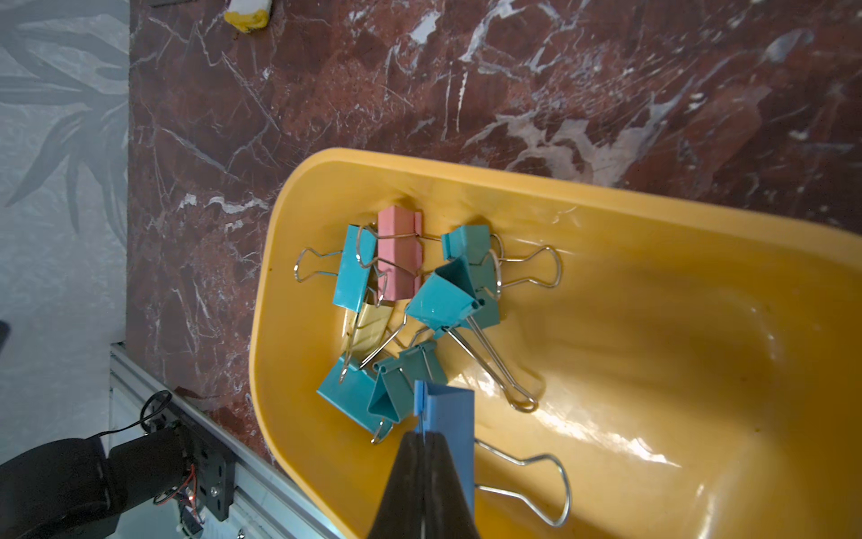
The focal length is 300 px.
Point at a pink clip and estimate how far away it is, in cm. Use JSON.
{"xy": [396, 219], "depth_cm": 17.2}
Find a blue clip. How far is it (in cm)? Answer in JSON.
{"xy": [414, 365], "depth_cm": 16.2}
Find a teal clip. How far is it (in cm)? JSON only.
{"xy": [348, 395], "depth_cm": 18.3}
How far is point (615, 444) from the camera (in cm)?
13.9
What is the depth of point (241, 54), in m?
0.30
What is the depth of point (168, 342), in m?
0.41
